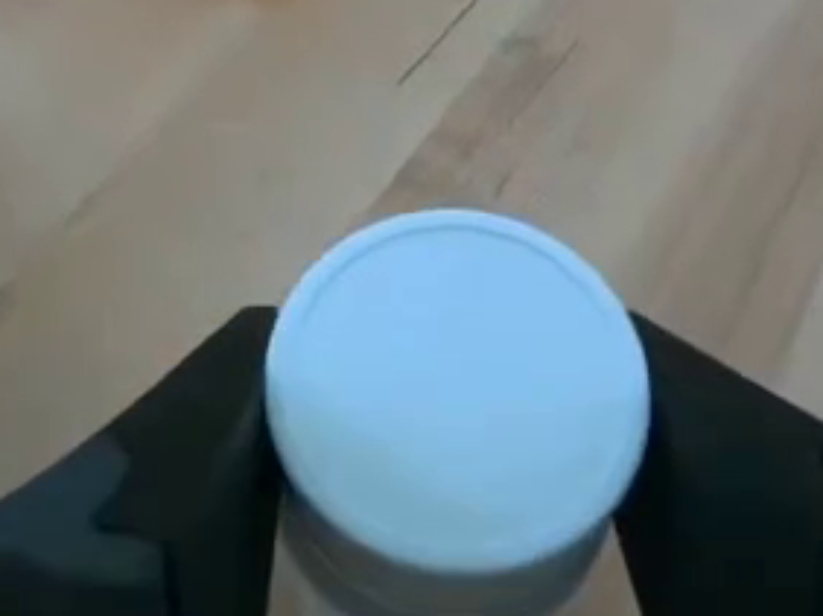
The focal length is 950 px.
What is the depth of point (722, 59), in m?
0.196
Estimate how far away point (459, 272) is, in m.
0.096
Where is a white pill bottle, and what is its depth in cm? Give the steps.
Location: (453, 418)
Opposite edges: (282, 468), (650, 424)
Apparent size = sqrt((650 - 282)^2 + (468 - 424)^2) = 371 px
Real size ≈ 3.4 cm
Depth = focal length * real size / apparent size = 950 * 3.4 / 371 = 8.7 cm
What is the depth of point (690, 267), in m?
0.173
